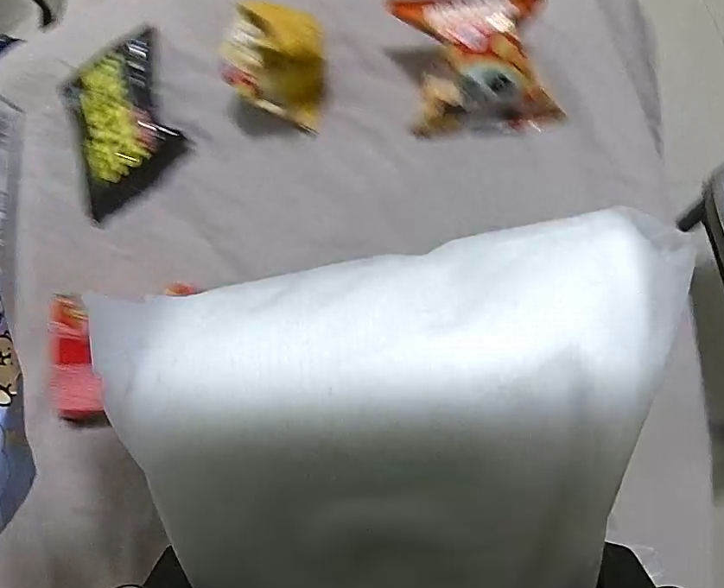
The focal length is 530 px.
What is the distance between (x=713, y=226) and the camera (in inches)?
22.33

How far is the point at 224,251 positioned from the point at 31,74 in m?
0.255

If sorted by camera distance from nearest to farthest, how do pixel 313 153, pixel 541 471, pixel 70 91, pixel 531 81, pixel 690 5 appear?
pixel 541 471, pixel 531 81, pixel 313 153, pixel 70 91, pixel 690 5

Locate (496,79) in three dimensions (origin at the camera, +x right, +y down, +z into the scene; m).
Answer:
(0.068, -0.115, 0.258)

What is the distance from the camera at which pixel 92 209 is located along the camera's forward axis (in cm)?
32.1

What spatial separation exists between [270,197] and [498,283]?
243 millimetres

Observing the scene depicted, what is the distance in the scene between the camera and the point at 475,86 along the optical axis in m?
0.263

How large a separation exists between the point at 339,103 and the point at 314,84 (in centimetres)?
1.9

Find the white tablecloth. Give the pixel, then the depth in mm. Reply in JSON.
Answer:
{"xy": [367, 176], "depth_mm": 291}

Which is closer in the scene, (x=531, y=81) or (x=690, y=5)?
(x=531, y=81)

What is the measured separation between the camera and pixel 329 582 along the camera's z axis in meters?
0.075

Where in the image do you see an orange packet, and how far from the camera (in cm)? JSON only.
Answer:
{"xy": [479, 64], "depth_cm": 25.4}

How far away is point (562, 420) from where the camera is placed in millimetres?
66

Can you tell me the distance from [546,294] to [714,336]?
994 mm

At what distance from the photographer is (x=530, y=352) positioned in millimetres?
66

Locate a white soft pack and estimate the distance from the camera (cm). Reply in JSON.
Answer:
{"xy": [393, 435], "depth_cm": 6.8}

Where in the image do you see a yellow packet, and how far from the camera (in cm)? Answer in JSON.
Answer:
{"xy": [276, 64], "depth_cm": 27.1}

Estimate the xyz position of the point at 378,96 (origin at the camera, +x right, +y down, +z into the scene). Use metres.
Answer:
(0.009, -0.117, 0.298)

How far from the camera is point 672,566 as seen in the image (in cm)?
22.8

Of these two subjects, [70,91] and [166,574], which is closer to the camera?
[166,574]

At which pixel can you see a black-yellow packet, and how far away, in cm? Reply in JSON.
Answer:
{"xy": [117, 124], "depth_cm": 31.3}

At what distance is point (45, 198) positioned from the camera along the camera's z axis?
332 millimetres
